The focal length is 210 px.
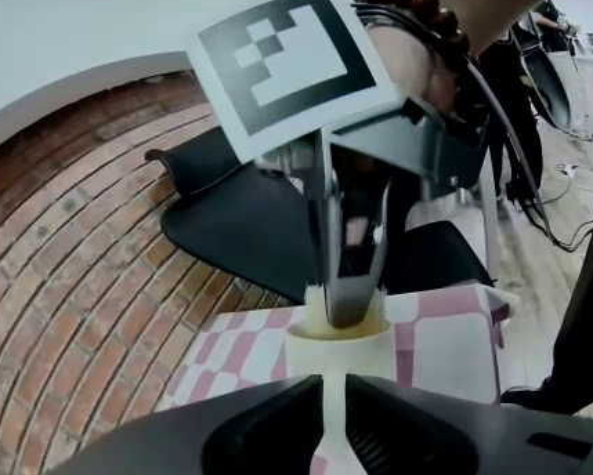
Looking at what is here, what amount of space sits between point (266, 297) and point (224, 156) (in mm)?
477

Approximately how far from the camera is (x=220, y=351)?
1.302ft

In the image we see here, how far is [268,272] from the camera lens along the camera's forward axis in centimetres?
50.0

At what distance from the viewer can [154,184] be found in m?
0.58

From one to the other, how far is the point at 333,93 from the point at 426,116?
1.53 inches

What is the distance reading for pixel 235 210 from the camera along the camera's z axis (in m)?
0.56

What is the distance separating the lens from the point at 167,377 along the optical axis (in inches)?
16.81

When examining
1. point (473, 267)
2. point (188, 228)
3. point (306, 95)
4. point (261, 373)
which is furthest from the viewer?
point (473, 267)

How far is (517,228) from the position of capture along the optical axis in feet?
3.14

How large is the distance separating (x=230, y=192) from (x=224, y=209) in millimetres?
73

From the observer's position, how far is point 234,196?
59.1 centimetres

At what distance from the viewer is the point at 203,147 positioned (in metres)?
0.59

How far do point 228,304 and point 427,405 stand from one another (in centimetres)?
64.9

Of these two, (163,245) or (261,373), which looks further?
(163,245)

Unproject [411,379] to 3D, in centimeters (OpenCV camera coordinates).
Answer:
(10.7, 13.4, 15.1)

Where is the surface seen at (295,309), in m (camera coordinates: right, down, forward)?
(-0.005, 0.126, 0.354)

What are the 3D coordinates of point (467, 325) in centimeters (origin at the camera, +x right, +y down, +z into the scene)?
(17.0, 8.3, 15.4)

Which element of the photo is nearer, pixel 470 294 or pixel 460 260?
pixel 470 294

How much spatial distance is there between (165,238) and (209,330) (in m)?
0.28

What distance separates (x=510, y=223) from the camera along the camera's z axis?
1.02 m

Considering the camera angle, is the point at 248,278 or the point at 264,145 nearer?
the point at 264,145

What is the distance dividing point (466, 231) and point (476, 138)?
1.61 metres

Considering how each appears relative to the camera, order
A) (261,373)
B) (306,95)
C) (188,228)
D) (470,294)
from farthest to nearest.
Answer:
(188,228) > (261,373) > (470,294) > (306,95)
